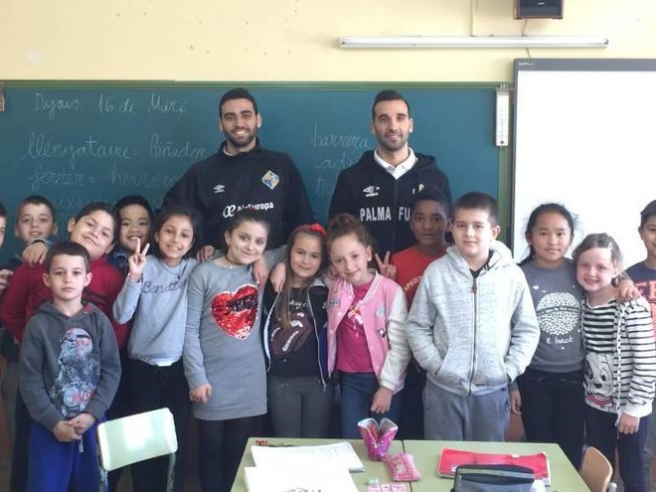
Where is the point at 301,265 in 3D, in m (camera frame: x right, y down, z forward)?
(-0.10, 0.08, 2.71)

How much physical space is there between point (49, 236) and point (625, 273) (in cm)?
257

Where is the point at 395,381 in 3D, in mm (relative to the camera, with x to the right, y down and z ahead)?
(256, 517, 2645)

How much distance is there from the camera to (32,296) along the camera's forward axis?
8.97 ft

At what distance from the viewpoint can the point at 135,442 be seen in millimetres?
2178

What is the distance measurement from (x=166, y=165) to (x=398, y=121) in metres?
1.25

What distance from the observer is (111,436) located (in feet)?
7.00

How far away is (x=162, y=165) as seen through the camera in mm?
3512

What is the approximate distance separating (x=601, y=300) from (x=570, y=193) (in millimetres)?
842

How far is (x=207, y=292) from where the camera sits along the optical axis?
270 cm

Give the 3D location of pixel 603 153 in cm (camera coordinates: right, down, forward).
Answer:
(133, -45, 335)

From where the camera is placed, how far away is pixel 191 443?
138 inches

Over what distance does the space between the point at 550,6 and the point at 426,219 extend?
4.13ft

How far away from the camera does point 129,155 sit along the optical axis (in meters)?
3.50

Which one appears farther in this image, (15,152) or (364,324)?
(15,152)

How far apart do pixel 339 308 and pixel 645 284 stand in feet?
4.10

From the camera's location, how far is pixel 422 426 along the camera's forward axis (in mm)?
2912

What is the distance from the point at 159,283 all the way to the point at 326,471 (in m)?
1.18

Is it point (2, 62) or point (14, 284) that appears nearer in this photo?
point (14, 284)

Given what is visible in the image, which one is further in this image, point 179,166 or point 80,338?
point 179,166

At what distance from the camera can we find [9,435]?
11.5 feet
